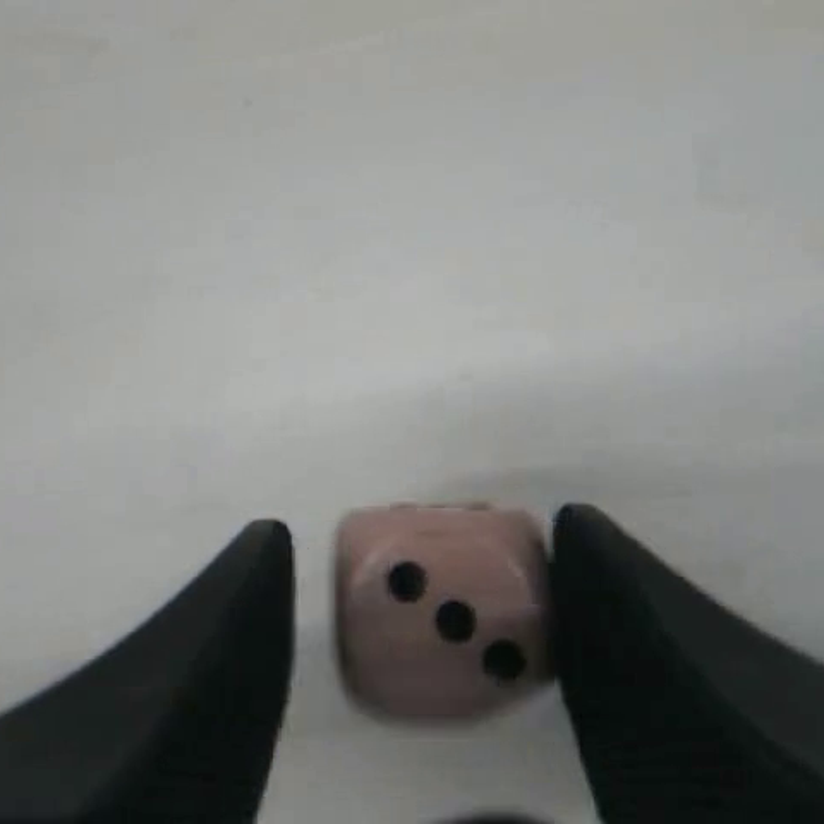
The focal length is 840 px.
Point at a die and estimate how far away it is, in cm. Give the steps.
Pixel: (442, 584)
Edges: (442, 505), (442, 718)
Apparent span = 718 - 505 = 213 px
True span ≈ 2.7 cm
Distance = focal length · true span / apparent span = 840 · 2.7 / 213 = 10.6 cm
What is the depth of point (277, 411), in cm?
20.5
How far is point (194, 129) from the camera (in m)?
0.211
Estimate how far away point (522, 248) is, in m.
0.199
